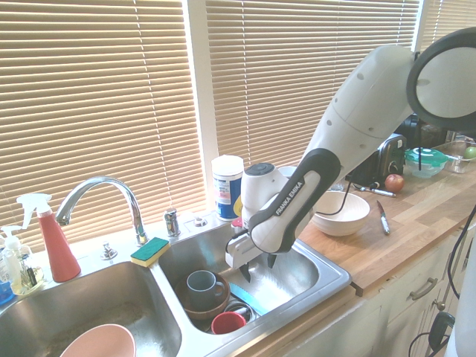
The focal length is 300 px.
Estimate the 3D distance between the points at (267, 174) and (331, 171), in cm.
19.6
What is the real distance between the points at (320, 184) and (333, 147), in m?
0.065
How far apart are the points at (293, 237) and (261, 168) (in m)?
0.184
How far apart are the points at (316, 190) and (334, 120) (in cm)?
11.9
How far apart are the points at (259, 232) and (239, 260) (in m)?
0.192
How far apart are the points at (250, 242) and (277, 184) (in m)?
0.180
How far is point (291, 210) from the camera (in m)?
0.542
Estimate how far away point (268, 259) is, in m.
0.861
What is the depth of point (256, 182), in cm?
65.9
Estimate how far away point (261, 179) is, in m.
0.655
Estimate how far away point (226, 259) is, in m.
0.761
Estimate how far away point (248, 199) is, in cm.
68.5
